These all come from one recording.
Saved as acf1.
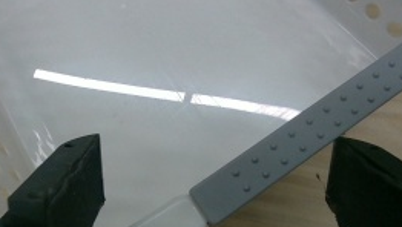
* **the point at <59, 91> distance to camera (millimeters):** 193
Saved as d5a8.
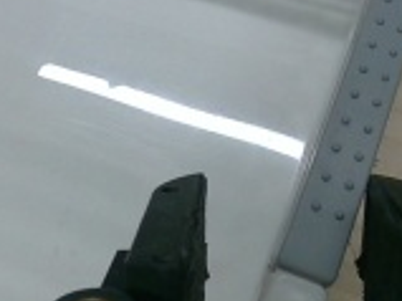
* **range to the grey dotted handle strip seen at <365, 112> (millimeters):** 105
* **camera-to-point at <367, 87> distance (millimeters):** 107
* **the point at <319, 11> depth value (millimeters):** 211
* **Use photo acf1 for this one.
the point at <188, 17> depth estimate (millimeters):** 211
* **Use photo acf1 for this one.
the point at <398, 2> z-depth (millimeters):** 173
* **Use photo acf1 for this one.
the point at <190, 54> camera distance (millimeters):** 199
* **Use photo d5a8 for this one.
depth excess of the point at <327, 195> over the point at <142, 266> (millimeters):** 26
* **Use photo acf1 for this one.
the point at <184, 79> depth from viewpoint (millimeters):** 192
